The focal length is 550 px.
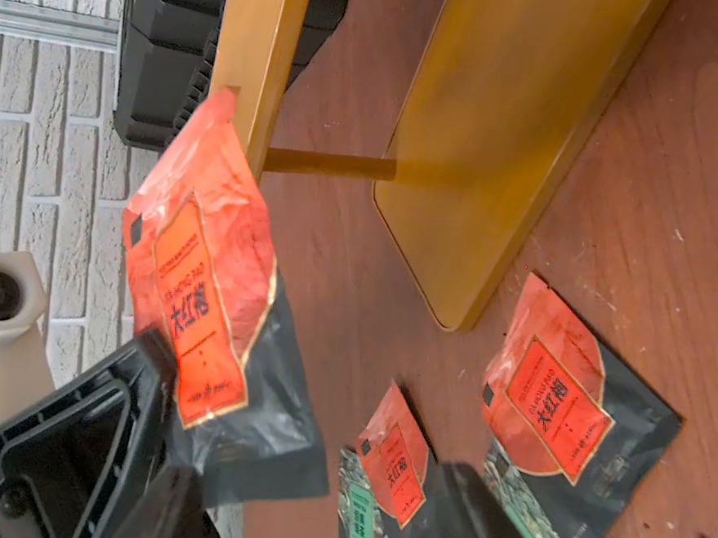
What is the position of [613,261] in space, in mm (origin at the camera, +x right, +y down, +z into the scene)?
(107, -5, 244)

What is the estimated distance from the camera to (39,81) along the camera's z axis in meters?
0.770

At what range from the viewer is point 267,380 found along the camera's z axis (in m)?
0.135

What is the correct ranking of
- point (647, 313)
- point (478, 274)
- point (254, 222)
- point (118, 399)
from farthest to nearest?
1. point (478, 274)
2. point (647, 313)
3. point (118, 399)
4. point (254, 222)

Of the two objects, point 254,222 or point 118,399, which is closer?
point 254,222

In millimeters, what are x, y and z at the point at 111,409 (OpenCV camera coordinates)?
(-79, 40, 175)

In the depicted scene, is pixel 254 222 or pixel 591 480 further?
pixel 591 480

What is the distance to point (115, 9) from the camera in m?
0.774

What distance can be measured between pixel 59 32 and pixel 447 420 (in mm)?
787

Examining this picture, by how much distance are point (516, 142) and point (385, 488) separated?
247mm

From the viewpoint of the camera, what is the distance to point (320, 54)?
52.0 cm

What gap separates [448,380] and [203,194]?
0.752 feet

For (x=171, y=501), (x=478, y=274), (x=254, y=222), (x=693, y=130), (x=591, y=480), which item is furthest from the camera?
(x=478, y=274)

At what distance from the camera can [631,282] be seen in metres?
0.237

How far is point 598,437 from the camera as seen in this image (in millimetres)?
253

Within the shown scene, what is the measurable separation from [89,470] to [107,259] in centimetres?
66.7

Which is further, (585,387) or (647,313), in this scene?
(585,387)

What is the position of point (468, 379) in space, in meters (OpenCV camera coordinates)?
(0.060, 0.055, 0.328)

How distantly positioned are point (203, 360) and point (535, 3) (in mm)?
223

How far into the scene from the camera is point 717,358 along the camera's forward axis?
0.210m

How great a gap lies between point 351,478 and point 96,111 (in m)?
0.650

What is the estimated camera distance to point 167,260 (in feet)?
0.532

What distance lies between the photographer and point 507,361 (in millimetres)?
296
